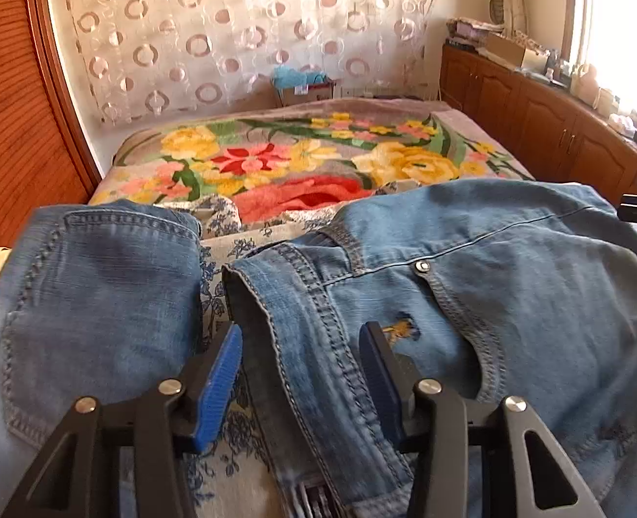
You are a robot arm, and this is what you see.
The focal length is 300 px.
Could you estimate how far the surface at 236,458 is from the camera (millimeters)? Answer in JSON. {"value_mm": 125}
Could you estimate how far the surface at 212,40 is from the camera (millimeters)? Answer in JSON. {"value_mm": 1281}
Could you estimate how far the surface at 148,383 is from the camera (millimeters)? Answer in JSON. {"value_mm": 108}
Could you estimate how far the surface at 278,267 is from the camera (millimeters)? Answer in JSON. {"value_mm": 161}
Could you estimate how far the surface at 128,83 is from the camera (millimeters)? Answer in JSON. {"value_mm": 1292}
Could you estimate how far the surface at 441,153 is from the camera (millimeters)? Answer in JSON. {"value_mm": 878}
